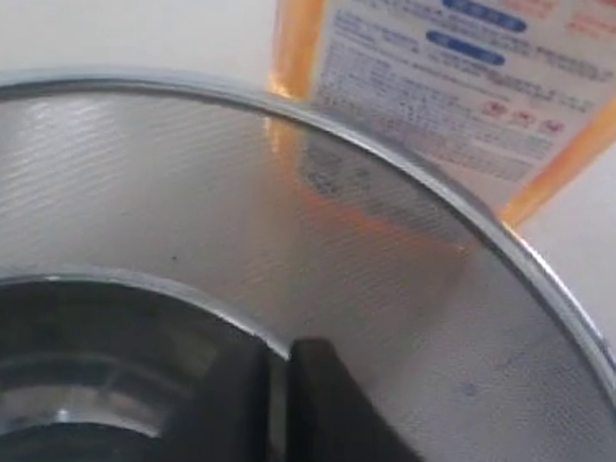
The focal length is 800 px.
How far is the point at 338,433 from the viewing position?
0.277 ft

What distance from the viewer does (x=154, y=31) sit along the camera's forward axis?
296 millimetres

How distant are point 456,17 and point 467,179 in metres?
0.06

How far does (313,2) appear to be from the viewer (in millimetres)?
177

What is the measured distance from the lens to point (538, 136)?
184 millimetres

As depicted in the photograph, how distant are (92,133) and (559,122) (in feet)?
0.35

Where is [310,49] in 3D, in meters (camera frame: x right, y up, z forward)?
(0.001, 0.043, 0.192)

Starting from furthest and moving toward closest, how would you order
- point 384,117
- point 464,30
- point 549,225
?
1. point 549,225
2. point 384,117
3. point 464,30

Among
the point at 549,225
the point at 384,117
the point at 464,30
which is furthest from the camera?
the point at 549,225

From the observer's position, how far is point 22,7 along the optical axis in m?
0.29

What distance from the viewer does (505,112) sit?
18.0cm

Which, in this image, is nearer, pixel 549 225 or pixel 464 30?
pixel 464 30

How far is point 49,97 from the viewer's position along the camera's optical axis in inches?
7.31

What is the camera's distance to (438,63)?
6.81 inches

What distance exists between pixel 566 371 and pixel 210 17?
19.2cm

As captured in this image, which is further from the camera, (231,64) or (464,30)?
(231,64)

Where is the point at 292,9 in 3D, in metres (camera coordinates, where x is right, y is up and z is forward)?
(-0.004, 0.052, 0.188)

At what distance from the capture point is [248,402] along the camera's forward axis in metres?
0.09

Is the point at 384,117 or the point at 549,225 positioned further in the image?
the point at 549,225

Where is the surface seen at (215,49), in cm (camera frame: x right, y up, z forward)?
(-3.4, 6.7, 29.6)

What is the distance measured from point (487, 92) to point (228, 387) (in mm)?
106

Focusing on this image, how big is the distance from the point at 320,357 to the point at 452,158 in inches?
4.44

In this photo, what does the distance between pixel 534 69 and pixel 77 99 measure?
103mm
